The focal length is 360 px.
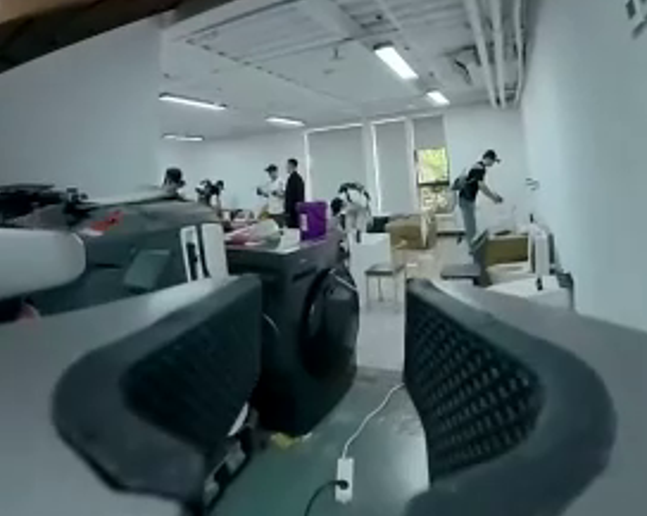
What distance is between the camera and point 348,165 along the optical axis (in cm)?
459.8

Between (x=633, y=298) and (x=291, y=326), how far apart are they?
1244 mm

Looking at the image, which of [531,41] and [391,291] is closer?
[531,41]

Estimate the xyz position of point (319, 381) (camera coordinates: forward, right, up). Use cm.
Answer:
(171.6, -1.7, -55.9)

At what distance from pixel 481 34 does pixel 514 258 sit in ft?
6.817

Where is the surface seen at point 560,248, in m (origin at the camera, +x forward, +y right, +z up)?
(2.822, 1.985, -0.045)

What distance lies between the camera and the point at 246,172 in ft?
14.813

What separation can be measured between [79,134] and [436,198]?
3.924 meters

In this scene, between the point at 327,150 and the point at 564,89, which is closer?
the point at 564,89

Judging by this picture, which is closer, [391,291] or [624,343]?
[624,343]

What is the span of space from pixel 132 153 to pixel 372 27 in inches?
92.17

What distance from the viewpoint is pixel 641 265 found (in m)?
0.979

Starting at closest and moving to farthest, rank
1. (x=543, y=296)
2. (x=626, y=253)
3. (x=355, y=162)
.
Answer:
(x=626, y=253) → (x=543, y=296) → (x=355, y=162)

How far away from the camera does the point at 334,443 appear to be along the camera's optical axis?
1.609 meters

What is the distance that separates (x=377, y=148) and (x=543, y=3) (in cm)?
302.5

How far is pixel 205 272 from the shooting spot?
45.83 inches

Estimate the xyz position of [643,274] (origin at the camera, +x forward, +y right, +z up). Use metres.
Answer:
(0.964, 0.993, -0.139)

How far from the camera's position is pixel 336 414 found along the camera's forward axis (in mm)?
1811

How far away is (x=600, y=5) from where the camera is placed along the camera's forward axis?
801 millimetres

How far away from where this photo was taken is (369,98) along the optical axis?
3.967 metres

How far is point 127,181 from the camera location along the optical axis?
7.597ft

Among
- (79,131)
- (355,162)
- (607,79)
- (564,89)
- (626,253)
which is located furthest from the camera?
(355,162)

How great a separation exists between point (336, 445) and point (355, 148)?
3.701 m
